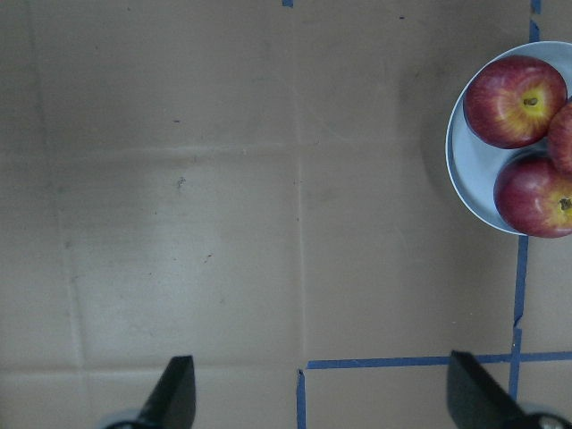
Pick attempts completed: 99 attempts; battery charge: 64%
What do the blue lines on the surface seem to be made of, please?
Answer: The blue lines seem to be made of adhesive tape.
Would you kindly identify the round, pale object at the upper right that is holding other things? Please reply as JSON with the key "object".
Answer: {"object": "plate"}
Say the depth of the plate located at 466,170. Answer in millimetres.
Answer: 411
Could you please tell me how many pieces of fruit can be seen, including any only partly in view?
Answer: Three pieces of fruit can be seen.
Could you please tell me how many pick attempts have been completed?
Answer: 99 attempts
